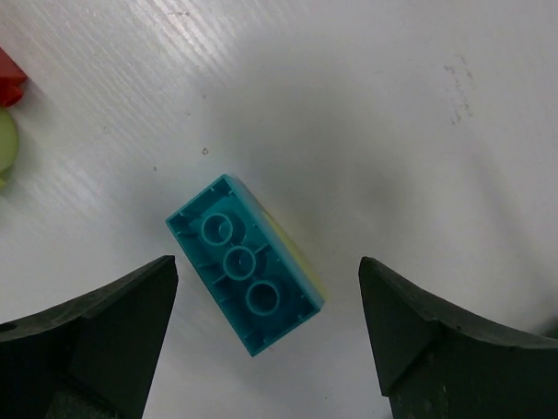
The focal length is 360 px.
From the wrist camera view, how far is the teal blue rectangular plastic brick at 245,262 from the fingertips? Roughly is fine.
0.01 m.
